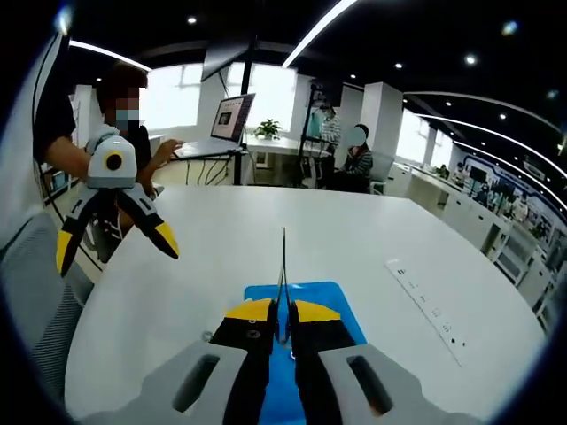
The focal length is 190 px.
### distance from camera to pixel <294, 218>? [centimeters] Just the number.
49.6

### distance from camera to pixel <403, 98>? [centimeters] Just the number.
330.2

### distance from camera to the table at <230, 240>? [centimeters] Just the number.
37.0

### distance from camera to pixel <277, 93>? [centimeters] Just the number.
360.6

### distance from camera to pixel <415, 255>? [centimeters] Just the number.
39.6

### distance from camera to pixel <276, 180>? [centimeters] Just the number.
295.4

